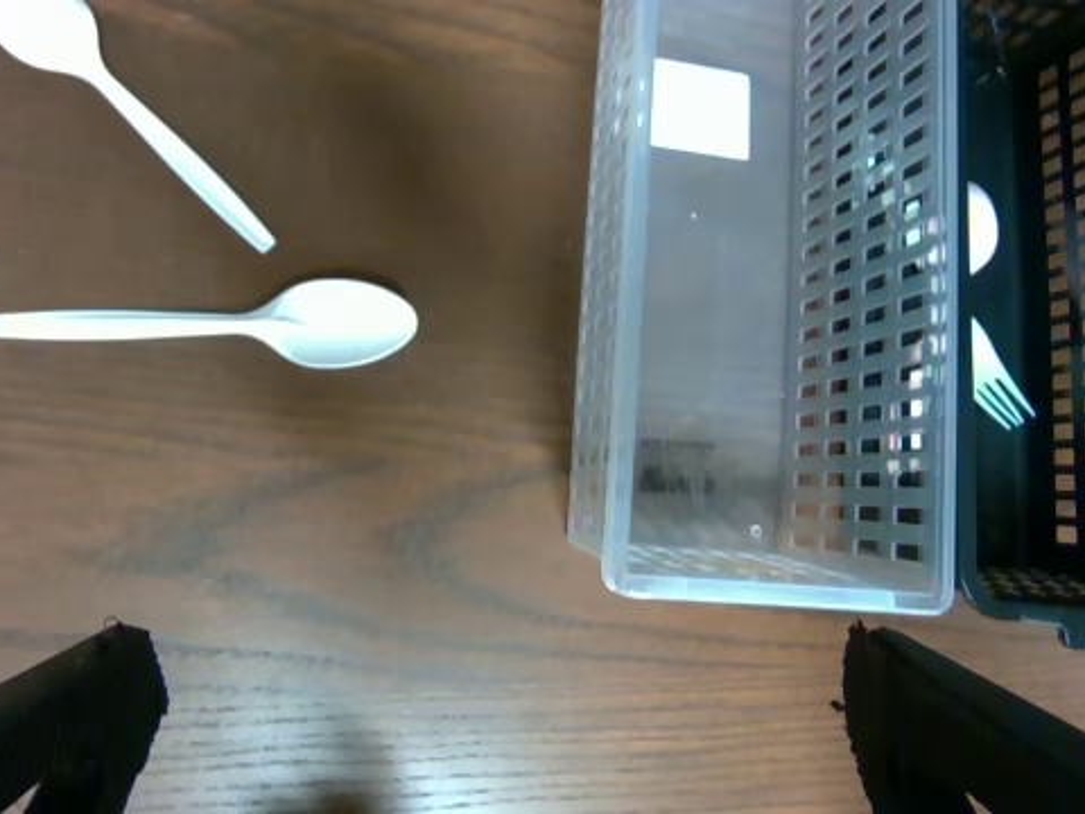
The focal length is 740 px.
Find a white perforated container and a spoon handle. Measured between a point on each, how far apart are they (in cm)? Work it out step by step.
White perforated container: at (767, 405), depth ≈ 34.6 cm
Spoon handle: at (184, 161), depth ≈ 30.5 cm
Offset in the image plane ≈ 27.8 cm
Depth offset = 34.6 - 30.5 = 4.1 cm
Straight-line distance = √(offset in the image plane² + depth offset²) = √(27.8² + 4.1²) = 28.1 cm
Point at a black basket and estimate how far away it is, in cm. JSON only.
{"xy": [1083, 546], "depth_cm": 33.2}
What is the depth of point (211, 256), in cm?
30.5
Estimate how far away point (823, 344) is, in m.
0.326
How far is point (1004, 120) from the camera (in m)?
0.385
